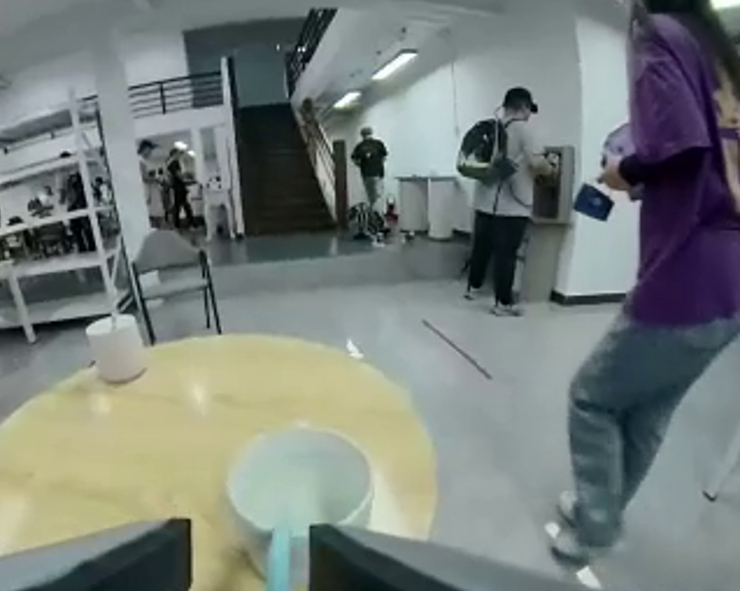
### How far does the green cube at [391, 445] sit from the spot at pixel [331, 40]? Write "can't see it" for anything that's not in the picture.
can't see it

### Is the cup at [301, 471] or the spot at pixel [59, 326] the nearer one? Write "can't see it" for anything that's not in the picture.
The cup at [301, 471].

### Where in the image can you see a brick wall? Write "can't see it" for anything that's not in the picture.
can't see it

